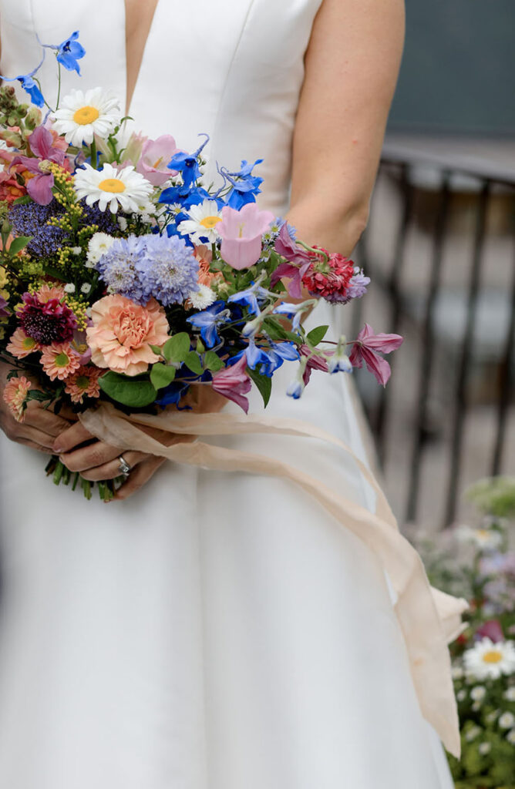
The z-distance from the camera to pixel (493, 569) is two hundred nineteen centimetres.
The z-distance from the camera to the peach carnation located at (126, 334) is one hundred nineteen centimetres.
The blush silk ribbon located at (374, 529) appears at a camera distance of one hundred thirty-seven centimetres.
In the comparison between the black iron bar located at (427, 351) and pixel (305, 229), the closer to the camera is pixel (305, 229).
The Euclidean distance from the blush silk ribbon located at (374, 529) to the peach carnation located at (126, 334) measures thirty-five centimetres.
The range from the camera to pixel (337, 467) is one hundred forty-four centimetres.
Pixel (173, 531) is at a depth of one hundred thirty-six centimetres.
